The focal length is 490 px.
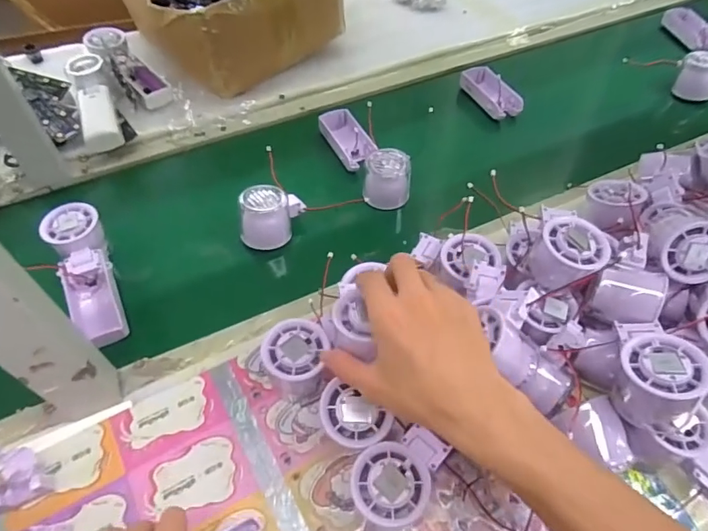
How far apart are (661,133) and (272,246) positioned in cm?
67.8

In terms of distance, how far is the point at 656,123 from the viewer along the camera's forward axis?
0.79 metres

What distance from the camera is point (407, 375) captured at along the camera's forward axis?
0.32m

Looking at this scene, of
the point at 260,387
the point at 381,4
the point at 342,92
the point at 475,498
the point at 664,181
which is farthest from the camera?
the point at 381,4

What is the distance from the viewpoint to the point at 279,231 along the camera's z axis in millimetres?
568

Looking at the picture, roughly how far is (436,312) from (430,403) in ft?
0.20

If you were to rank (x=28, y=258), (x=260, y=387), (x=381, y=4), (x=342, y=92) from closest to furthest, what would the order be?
(x=260, y=387) < (x=28, y=258) < (x=342, y=92) < (x=381, y=4)

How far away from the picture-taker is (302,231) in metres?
0.60

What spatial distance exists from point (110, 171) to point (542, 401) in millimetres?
592

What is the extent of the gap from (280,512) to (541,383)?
240mm

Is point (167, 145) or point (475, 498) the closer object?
point (475, 498)

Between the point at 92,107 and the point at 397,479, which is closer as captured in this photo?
the point at 397,479

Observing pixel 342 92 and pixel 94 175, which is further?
pixel 342 92

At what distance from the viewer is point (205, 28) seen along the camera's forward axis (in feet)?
2.08

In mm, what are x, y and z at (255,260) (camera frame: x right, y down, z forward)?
(-117, -6, 578)

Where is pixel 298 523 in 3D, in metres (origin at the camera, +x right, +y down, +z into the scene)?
(-0.044, 0.205, 0.387)

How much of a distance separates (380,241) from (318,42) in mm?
349

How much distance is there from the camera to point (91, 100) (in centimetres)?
65.6

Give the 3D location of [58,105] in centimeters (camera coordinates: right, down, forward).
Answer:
(-39.3, -21.3, 64.8)

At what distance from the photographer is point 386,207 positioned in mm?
610

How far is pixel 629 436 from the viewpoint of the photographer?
0.39 meters

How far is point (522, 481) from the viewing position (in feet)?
0.92

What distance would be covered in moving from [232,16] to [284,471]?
56.7 cm
